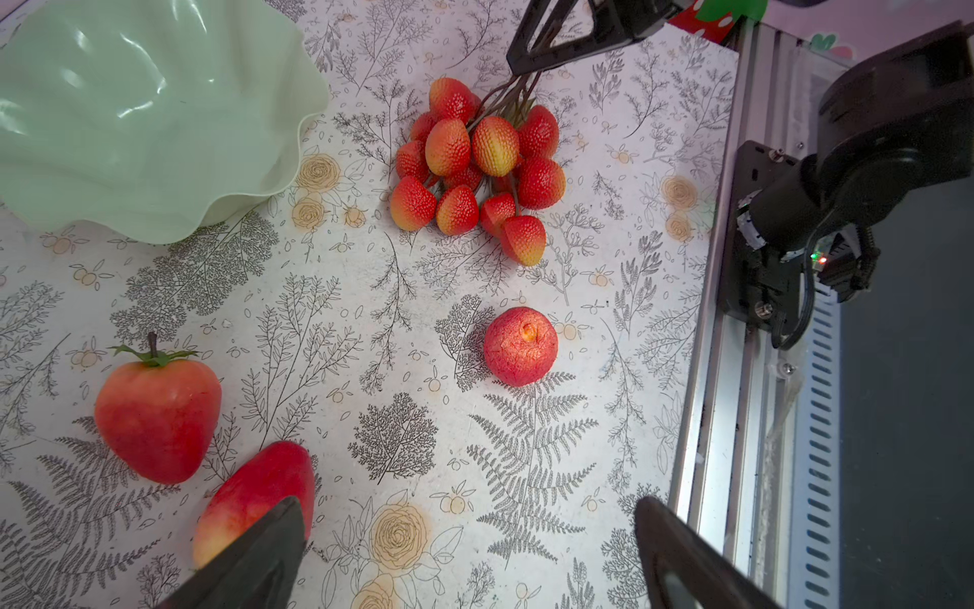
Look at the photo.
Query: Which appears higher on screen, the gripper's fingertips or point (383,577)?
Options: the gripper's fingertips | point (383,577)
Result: the gripper's fingertips
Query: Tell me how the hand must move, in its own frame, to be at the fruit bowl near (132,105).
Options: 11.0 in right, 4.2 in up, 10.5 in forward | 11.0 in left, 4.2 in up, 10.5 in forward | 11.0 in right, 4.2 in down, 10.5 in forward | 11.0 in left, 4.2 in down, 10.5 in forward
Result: 11.0 in left, 4.2 in up, 10.5 in forward
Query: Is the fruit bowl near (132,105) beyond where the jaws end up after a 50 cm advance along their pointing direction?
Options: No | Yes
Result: No
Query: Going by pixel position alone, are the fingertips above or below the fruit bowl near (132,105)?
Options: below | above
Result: below
